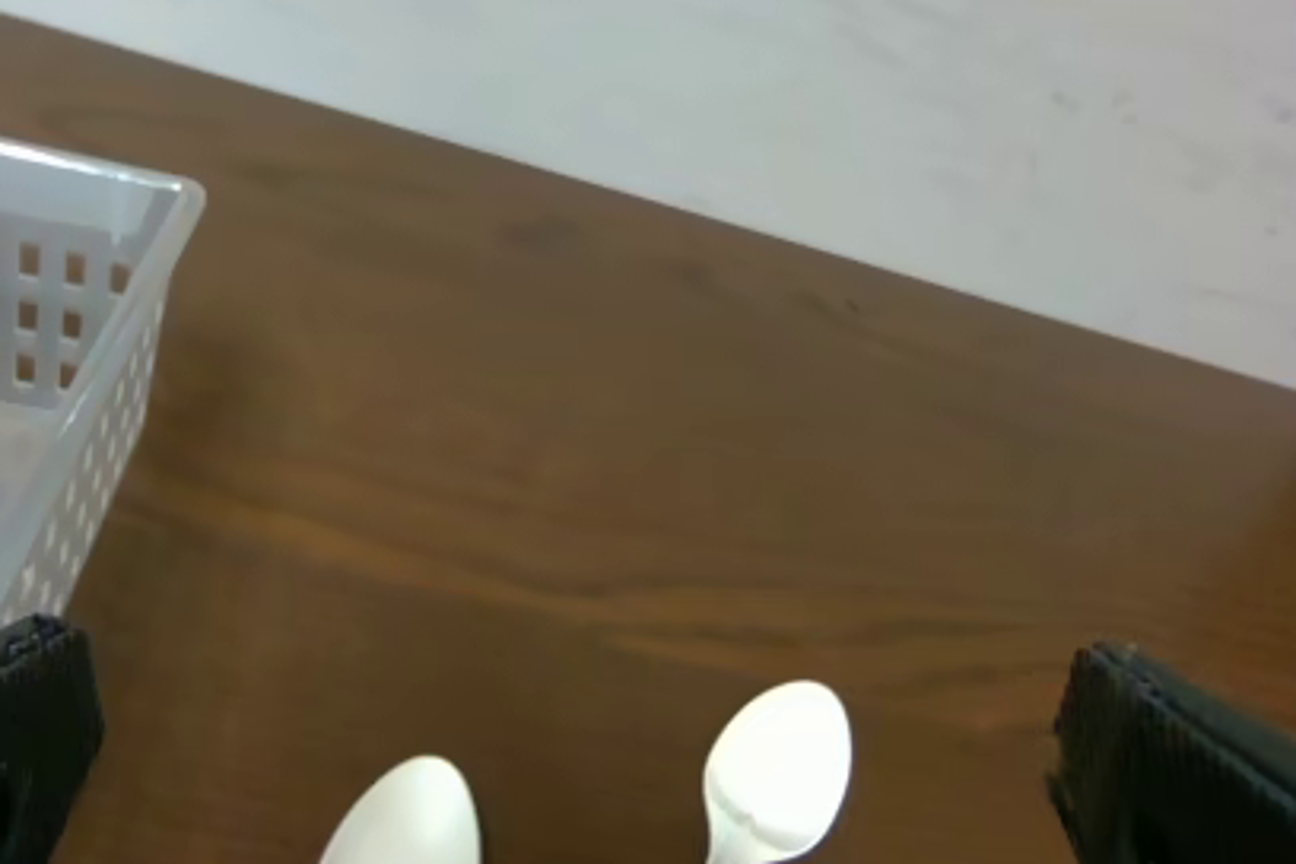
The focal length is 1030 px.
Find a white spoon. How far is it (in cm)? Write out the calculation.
Location: (779, 767)
Edges: (705, 788), (836, 812)
Size in pixels = √((836 − 705)² + (812 − 788)²) = 133 px
Real size ≈ 3.8 cm
Distance from the camera = focal length × real size ÷ size in pixels = 1030 × 3.8 ÷ 133 = 29.4 cm
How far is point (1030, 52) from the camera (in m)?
0.570
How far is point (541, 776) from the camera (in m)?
0.285
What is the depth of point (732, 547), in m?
0.387
